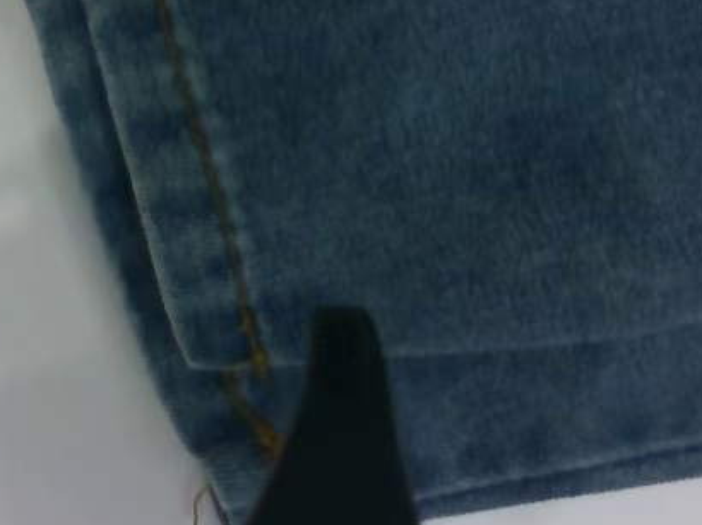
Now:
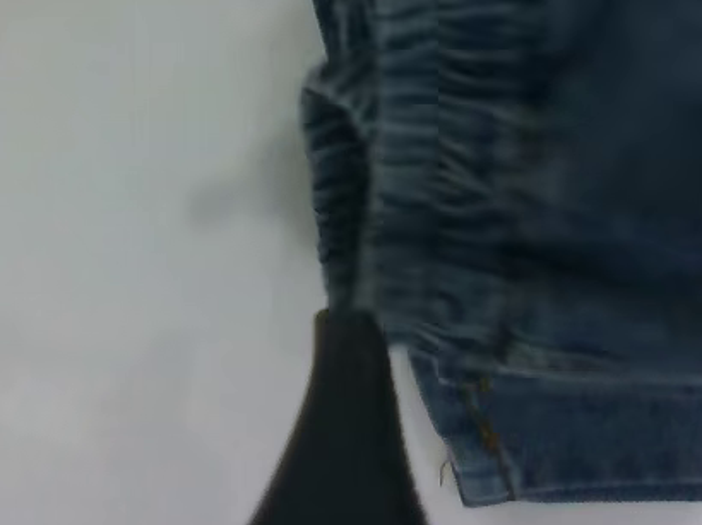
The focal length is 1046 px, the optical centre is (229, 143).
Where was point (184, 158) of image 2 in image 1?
out of view
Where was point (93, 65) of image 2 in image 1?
out of view
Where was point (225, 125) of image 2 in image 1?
out of view
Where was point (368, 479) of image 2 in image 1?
on the gripper
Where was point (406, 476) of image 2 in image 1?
on the gripper
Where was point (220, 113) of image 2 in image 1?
out of view
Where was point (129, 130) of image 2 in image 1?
out of view
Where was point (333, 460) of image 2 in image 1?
on the gripper
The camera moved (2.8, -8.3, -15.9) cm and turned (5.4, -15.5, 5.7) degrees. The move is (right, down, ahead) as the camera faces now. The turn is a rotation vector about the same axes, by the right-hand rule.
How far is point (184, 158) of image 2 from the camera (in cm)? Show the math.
Same point in image 1: out of view, so can't triangulate
Estimated depth ≈ 31.9 cm
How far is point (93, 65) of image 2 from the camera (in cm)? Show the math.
Same point in image 1: out of view, so can't triangulate
Estimated depth ≈ 32.8 cm
